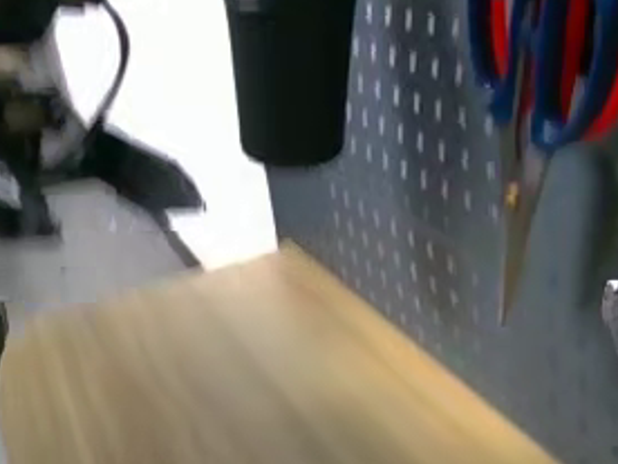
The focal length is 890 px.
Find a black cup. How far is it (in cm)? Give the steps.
Pixel: (287, 81)
Edges: (235, 59), (351, 50)
Apparent span = √((351 - 235)² + (59 - 50)²) = 116 px
True span ≈ 6.2 cm
Distance = focal length × true span / apparent span = 890 × 6.2 / 116 = 47.6 cm
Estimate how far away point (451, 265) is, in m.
0.54
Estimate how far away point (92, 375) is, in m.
0.65
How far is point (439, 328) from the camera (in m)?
0.57
